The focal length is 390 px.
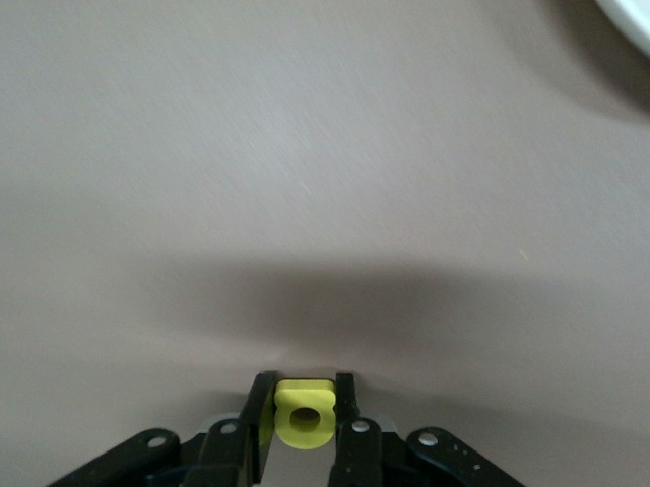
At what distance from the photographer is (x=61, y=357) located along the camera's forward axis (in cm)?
16.0

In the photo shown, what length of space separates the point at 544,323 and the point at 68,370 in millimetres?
196

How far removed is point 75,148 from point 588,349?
22.1 centimetres

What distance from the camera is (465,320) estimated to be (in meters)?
0.159

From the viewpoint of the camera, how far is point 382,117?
0.151 m

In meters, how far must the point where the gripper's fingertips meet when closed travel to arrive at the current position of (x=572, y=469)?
0.118

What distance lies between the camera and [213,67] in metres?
0.149

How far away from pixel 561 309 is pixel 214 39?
173 mm

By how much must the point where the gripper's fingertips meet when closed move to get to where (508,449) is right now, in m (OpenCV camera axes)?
(0.086, 0.023, 0.000)

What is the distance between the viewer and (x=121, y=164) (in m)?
0.153

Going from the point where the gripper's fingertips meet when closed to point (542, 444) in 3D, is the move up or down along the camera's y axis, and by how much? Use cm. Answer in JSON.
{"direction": "down", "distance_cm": 2.1}

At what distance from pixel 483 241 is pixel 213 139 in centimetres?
11.3

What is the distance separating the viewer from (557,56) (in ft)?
0.489

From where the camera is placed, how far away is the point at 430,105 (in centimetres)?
15.1

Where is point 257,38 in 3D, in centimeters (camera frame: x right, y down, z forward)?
(-2.7, -8.0, 14.8)

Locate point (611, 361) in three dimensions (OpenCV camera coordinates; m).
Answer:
(0.117, 0.047, 0.161)

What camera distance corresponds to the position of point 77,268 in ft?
0.513

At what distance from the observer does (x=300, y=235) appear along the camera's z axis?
15.5cm

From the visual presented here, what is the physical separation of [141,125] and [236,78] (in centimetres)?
4.1

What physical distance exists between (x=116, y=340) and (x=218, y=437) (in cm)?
7.4

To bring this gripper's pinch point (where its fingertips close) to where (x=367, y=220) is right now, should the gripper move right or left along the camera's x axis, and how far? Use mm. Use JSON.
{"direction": "right", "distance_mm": 26}

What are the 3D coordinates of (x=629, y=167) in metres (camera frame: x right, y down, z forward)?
(0.118, -0.032, 0.153)
